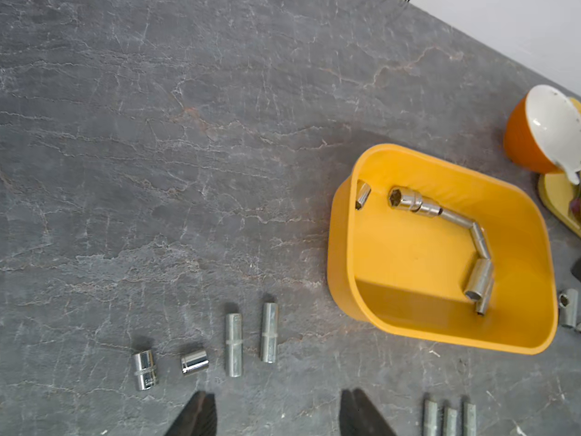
What's the lateral misalignment of the box seen at (411, 259) relative to the jaws?
About 0.153 m to the right, I think.
how far till the fingertips are even with the box seen at (411, 259)
0.235 m along the approach axis.
